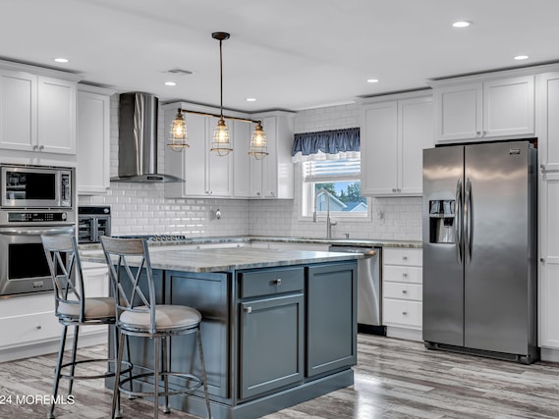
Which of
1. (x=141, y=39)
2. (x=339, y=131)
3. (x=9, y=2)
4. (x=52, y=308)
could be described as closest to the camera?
(x=9, y=2)

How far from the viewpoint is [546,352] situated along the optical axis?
16.7 feet

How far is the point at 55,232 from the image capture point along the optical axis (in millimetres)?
5346

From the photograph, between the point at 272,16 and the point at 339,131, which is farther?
the point at 339,131

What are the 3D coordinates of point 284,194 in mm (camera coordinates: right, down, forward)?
(61, -182, 7528)

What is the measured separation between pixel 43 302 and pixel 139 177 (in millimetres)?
1655

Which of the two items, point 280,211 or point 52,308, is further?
point 280,211

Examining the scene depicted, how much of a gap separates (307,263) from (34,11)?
7.77 ft

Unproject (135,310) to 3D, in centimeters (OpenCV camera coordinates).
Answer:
(-77, 54, 327)

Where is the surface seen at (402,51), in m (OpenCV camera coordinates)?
(0.97, -1.24, 4.78)

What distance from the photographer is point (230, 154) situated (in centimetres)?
736

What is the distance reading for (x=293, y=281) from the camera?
12.6ft

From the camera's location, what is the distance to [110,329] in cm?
419

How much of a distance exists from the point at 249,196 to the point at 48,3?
13.7 feet

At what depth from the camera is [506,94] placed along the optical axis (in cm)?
527

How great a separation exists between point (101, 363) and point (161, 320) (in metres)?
2.02

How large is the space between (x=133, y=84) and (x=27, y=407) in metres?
3.31

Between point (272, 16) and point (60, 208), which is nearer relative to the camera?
point (272, 16)

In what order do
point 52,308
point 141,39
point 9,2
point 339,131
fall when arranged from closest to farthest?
point 9,2, point 141,39, point 52,308, point 339,131

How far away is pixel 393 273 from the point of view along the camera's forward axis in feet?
19.5

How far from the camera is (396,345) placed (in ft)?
18.6

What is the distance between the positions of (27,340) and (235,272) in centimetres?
262

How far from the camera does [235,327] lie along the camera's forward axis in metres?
3.46
